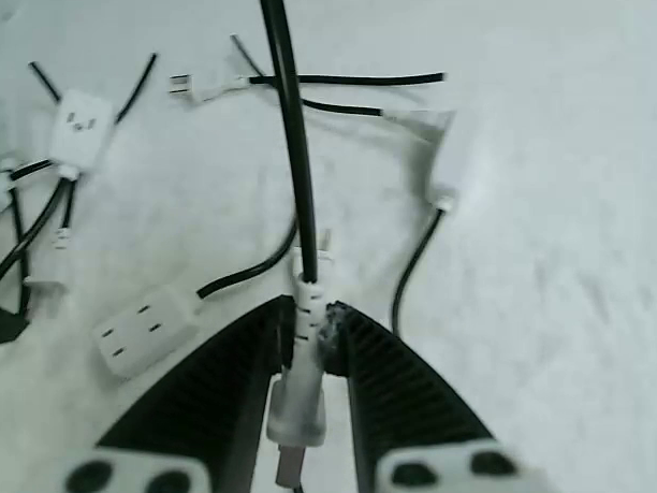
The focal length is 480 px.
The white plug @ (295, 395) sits 5.2 in from the camera.
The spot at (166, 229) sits 11.6 in from the camera.
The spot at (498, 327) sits 9.6 in from the camera.
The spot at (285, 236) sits 11.1 in from the camera.
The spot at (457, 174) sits 10.1 in from the camera.
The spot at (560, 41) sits 12.3 in from the camera.
